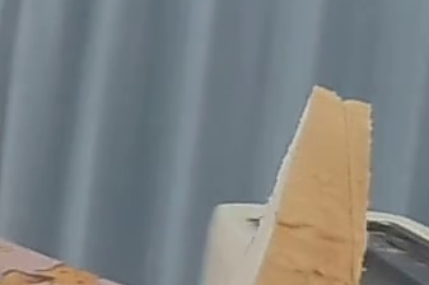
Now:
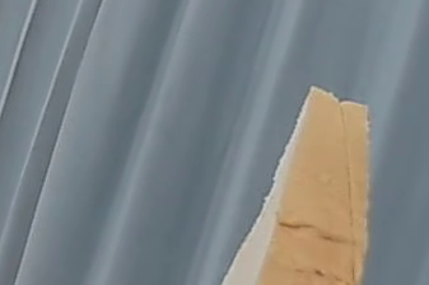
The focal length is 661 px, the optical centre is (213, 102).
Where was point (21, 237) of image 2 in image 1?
out of view
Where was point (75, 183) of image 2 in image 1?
[34, 133]
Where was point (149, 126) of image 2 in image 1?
[97, 67]
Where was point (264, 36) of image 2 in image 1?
out of view
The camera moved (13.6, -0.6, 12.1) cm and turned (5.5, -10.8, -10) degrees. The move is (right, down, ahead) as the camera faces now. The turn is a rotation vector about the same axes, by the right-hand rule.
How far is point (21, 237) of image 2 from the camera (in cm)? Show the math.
In image 1: out of view, so can't triangulate
Estimated depth: about 134.0 cm
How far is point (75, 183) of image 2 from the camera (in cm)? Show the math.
In image 1: (34, 133)
Lens distortion: small
Without the rotation = (34, 133) rotated by (-5.5, 10.8, 10) degrees = (153, 175)
Disparity in x = 153 - 75 = 78 px
Pixels from centre = 153 - 213 = -60 px
Depth = (focal length * move right - pixels from centre * move ahead) / disparity = (661 * 13.6 - (-60) * 12.1) / 78 = (8989.6 - (-726)) / 78 = 9715.6 / 78 = 124.6 cm
